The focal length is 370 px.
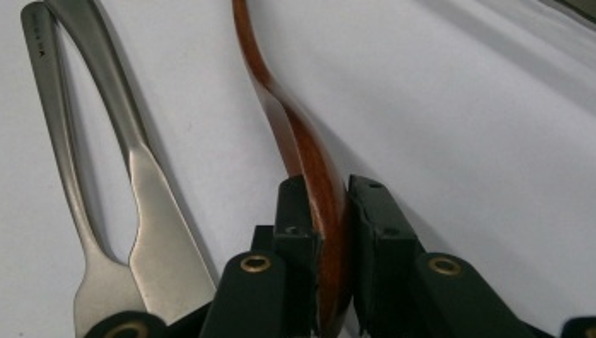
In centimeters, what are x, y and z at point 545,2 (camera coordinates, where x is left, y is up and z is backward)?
(-9.1, 6.1, -13.9)

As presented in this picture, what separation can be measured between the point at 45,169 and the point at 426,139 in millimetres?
133

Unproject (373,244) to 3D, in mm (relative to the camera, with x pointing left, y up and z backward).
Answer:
(-14, -15, -71)

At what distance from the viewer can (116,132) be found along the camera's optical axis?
0.428ft

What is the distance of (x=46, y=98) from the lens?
0.14 m

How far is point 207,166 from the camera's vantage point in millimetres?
124

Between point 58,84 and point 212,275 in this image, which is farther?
point 58,84

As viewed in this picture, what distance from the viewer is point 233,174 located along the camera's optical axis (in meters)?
0.12

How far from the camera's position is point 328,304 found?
0.250 ft

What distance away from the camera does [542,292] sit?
9.9 cm

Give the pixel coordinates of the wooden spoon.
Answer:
(306, 168)

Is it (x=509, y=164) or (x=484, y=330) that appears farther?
(x=509, y=164)

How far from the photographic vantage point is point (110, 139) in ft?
0.43

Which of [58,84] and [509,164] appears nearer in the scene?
[509,164]

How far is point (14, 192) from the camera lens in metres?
0.13

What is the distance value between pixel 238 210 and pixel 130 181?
39mm

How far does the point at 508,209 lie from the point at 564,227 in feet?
0.05

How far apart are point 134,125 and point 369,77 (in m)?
0.09
